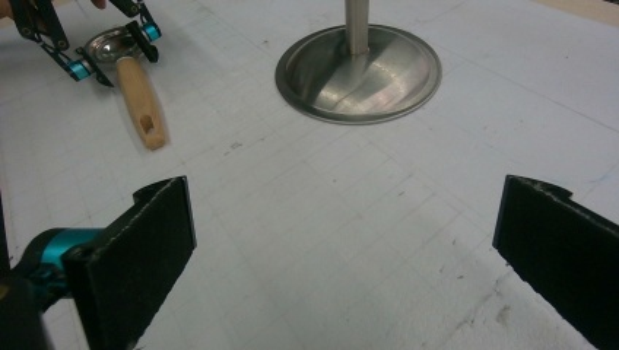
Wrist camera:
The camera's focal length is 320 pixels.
What's the depth to the surface at (425, 63) in millimeters? Digits only. -> 276
Q: distance between the surface at (16, 197) and the surface at (559, 31) in millimeters? Digits only. -> 480
Range to the surface at (181, 308) in millimeters? Digits only. -> 175
how far away is the surface at (559, 31) from the camera in this shot
Use millimeters. Digits only. -> 293
What's the z-distance of the surface at (16, 197) from the camera in millimeters? Digits only. -> 237
What's the z-distance of the surface at (511, 98) from the camera in millimeters? Digits only. -> 247
between the surface at (83, 44) and the surface at (358, 323) which is further from camera -> surface at (83, 44)
